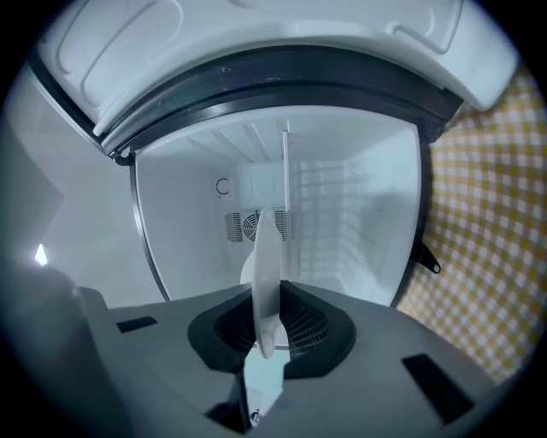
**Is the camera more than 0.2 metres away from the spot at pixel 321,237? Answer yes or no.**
Yes

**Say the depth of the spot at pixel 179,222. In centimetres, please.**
24 centimetres

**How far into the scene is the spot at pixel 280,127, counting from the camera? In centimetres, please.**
14 centimetres

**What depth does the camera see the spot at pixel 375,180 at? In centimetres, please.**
20 centimetres

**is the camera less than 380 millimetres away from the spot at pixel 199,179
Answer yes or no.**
Yes

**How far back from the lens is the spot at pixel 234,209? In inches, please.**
14 inches

